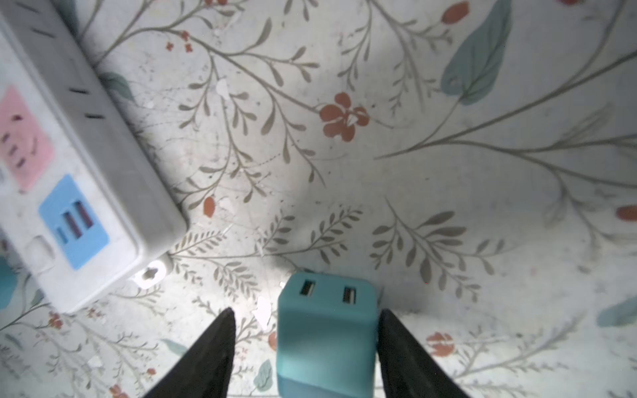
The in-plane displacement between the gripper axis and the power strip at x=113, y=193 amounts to 8.2 cm left and 4.4 cm up.
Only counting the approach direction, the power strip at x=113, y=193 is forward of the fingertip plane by 2.6 cm.
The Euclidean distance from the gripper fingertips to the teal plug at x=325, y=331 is 1.3 cm.
